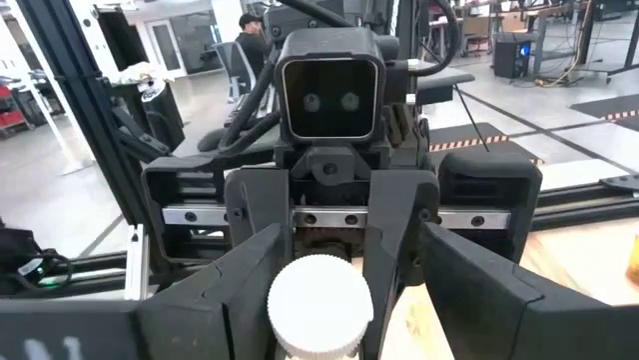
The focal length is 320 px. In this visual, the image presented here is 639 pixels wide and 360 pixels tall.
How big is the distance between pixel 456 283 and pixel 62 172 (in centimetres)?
463.4

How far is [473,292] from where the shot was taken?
0.074 metres

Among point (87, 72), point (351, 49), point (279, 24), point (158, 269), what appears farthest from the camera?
point (158, 269)

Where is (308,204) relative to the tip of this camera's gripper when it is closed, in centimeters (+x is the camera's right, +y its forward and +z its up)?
(-1.8, 5.4, 0.7)

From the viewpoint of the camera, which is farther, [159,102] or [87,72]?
[159,102]

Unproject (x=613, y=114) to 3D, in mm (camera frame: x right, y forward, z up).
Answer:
(2519, 2782, 585)

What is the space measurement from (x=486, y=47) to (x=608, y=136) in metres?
3.209

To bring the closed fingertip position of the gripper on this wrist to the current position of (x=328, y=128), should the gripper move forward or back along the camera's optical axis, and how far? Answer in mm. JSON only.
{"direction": "forward", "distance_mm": 49}

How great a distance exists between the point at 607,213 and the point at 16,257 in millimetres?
858

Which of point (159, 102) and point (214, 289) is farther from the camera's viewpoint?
point (159, 102)

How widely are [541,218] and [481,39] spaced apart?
5.545 meters

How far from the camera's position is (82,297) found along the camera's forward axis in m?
0.483

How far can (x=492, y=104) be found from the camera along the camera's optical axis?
3515mm

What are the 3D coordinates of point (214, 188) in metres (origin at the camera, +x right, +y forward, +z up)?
(-0.057, 0.168, -0.003)

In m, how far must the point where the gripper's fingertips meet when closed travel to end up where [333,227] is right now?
0.052

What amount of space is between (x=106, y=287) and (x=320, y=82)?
51.1cm

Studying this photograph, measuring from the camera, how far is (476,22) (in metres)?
4.813

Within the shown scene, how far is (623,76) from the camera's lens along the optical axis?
3.524 m

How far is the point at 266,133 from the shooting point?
0.589 ft

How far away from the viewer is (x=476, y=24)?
4.824 meters

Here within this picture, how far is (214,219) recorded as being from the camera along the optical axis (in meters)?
0.164

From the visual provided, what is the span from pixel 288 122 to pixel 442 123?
11.025 feet

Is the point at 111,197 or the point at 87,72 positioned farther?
the point at 111,197

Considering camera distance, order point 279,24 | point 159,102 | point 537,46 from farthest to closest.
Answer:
point 537,46, point 159,102, point 279,24

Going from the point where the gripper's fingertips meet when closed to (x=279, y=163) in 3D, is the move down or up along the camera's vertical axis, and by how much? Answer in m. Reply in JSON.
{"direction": "up", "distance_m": 0.028}

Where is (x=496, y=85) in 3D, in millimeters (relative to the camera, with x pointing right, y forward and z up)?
(2206, 4099, 1227)

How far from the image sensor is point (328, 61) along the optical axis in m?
0.138
